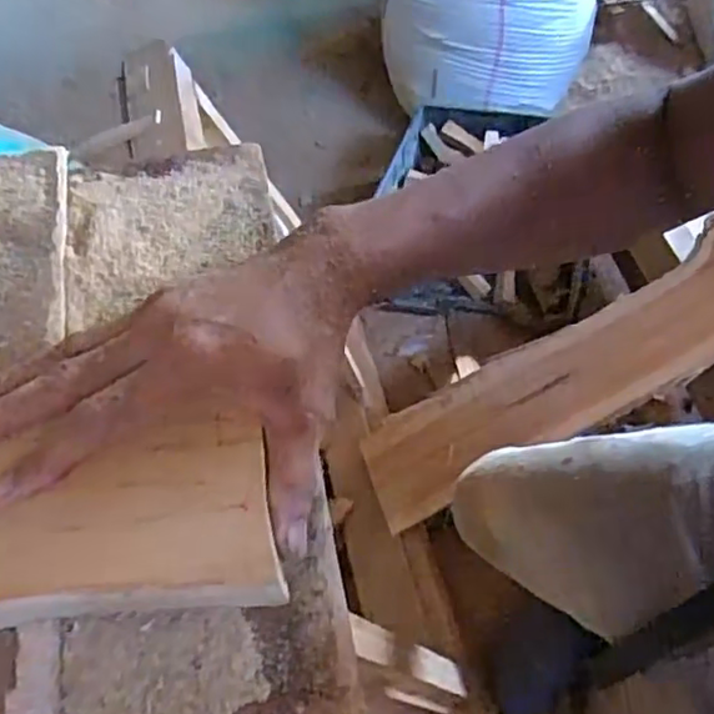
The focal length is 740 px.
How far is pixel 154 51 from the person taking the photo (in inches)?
41.73

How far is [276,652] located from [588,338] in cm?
80.0

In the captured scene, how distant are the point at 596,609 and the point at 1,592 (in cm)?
46.1

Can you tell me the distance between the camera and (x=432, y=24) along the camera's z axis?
51.86 inches

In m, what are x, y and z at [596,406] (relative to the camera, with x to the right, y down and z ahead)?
(0.326, 0.063, 0.993)

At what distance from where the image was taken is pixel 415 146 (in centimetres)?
138.9

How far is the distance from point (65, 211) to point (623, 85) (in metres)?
1.521

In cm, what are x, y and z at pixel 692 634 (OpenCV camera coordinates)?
(23.7, 19.2, 52.8)

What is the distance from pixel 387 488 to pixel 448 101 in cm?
81.5

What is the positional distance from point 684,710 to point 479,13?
1.162 meters

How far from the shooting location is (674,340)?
0.971 metres

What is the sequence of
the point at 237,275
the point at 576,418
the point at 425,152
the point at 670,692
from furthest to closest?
the point at 425,152 > the point at 576,418 > the point at 670,692 > the point at 237,275

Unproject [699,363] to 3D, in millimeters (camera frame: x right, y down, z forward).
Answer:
(457, 7, 956)

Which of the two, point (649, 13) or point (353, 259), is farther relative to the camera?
point (649, 13)

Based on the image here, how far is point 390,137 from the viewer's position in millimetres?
1731

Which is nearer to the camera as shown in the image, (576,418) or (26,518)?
(26,518)

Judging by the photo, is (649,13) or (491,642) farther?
(649,13)

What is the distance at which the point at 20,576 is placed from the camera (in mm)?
323

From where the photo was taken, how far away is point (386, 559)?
3.491 ft

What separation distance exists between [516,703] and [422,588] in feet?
0.596

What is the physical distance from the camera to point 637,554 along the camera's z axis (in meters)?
0.599

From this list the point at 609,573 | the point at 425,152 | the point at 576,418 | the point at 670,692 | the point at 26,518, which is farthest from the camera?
the point at 425,152

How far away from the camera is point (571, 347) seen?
40.79 inches
